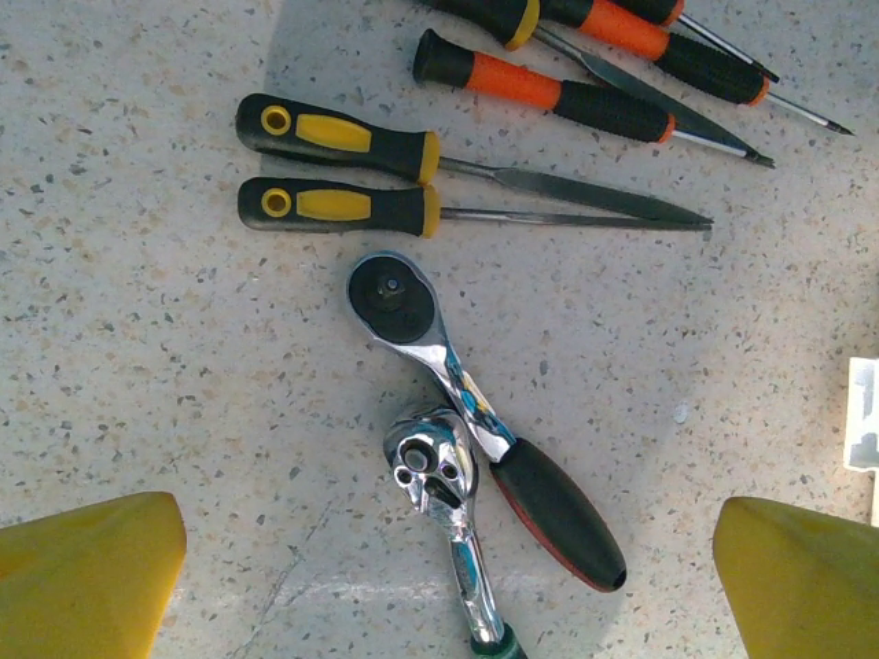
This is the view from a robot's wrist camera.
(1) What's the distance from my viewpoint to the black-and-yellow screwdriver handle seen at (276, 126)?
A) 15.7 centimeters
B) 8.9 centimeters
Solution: A)
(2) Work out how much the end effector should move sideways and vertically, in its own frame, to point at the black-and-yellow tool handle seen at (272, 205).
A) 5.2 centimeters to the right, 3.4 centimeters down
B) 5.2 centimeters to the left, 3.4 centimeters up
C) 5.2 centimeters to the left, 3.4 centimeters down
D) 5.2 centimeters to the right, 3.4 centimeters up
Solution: B)
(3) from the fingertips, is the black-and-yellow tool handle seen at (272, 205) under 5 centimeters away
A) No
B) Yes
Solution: A)
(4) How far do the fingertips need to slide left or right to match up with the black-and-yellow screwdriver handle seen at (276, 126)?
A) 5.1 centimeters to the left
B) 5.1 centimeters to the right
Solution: A)
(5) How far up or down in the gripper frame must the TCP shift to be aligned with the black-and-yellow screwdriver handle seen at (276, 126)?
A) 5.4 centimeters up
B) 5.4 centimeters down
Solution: A)
